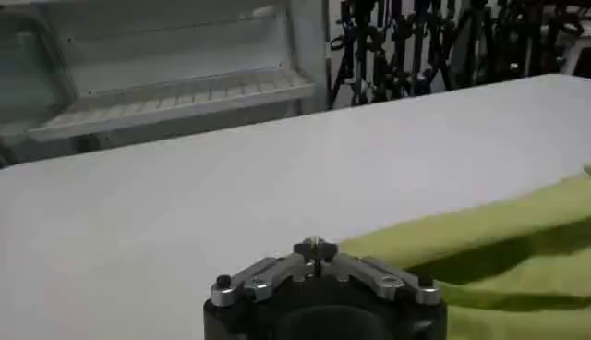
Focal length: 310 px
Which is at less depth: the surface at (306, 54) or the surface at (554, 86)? The surface at (554, 86), it seems.
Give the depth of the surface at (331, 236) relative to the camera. Maybe 31.0 centimetres.
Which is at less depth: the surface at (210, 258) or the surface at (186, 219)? Looks like the surface at (210, 258).
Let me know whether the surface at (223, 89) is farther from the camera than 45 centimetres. yes
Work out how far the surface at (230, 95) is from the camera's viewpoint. I'd say 104.3 centimetres.
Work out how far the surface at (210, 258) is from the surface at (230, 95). approx 83.4 centimetres
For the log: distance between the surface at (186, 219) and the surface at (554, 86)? About 79.3 centimetres, straight-line.
